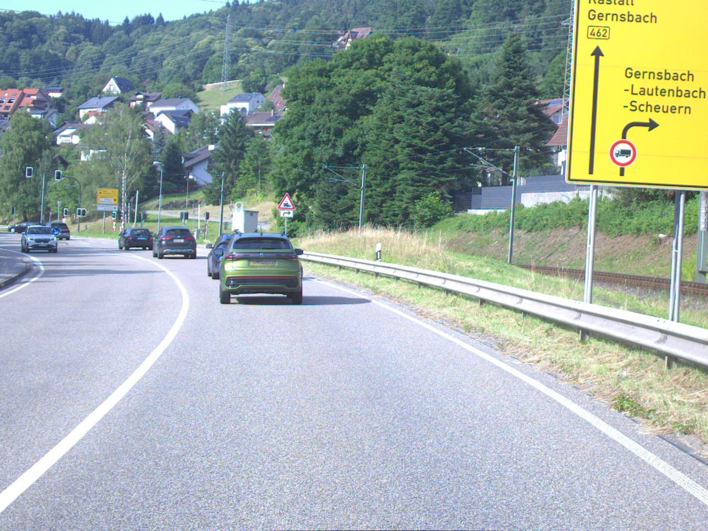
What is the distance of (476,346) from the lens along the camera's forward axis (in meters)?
20.2

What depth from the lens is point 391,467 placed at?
9.98 metres

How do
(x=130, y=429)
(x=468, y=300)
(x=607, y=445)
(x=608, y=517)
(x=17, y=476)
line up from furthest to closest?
(x=468, y=300) → (x=130, y=429) → (x=607, y=445) → (x=17, y=476) → (x=608, y=517)

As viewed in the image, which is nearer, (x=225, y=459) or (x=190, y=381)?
(x=225, y=459)

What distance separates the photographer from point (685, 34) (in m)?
20.3

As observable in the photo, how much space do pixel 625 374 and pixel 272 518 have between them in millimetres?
7065

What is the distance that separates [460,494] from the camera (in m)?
8.91

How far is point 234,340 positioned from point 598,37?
649 centimetres

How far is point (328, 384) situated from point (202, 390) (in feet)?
4.53

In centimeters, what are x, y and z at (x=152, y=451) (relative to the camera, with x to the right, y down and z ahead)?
(-141, 129, 1064)

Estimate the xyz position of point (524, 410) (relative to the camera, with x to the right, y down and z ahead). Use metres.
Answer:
(1.47, 1.24, 13.04)

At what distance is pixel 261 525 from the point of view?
799cm

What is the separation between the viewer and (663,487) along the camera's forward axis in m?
9.22

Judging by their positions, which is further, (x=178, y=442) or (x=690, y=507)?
(x=178, y=442)

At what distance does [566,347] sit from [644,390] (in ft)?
15.3

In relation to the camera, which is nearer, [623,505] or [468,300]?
[623,505]

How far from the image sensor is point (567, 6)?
20311 mm

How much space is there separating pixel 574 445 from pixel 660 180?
33.0 ft

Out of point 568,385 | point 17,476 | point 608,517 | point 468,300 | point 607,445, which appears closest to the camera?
point 608,517

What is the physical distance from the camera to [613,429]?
39.0 feet

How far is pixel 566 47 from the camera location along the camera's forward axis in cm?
2041

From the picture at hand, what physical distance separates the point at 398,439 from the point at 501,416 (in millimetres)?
1574

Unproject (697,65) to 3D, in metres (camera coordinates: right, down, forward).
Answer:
(4.61, -2.68, 20.31)
